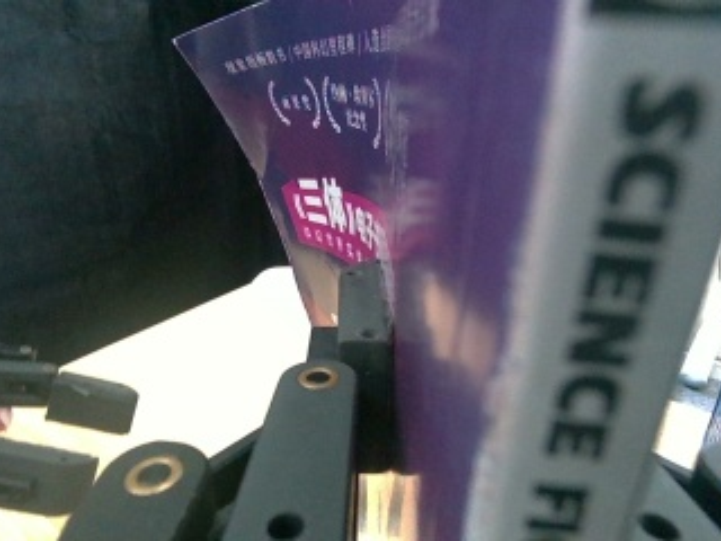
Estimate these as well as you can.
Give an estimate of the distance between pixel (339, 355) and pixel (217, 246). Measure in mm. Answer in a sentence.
From pixel (339, 355) to pixel (217, 246) it is 1434 mm.
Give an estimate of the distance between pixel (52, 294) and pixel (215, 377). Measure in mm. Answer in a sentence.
From pixel (52, 294) to pixel (215, 377) it is 869 mm.
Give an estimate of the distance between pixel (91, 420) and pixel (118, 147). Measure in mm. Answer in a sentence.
From pixel (91, 420) to pixel (118, 147) it is 1077 mm.
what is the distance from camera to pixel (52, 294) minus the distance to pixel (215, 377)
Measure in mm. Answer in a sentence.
Relative to pixel (215, 377), pixel (52, 294) is further back by 652 mm.
